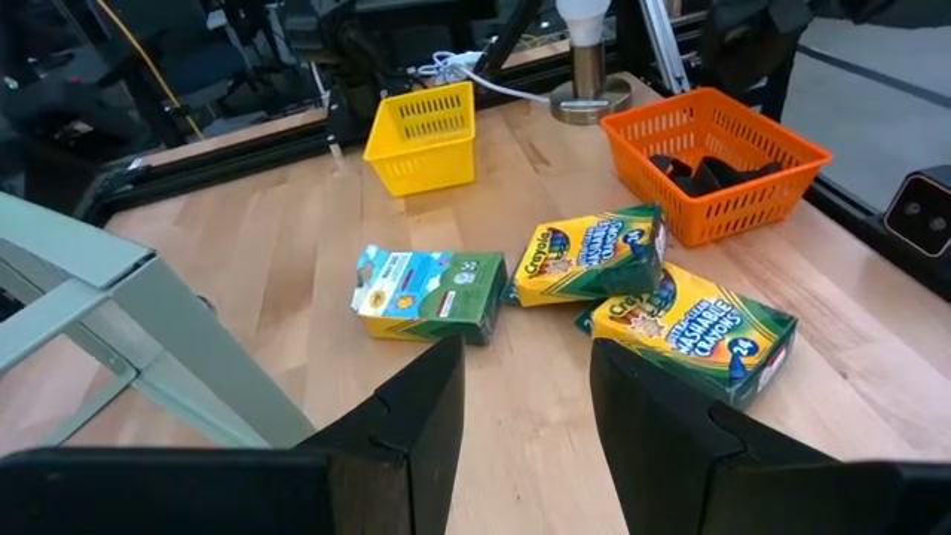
**What's the planar correction from the current tool axis to the orange basket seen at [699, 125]? Report lengths in inches. Return JSON. Positive means left and down.**
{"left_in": -7.9, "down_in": -1.2}

**How far forward, along the gripper's axis, is the orange basket from the tips of the jaws? Report lengths in inches. Return JSON.**
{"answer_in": 15.2}

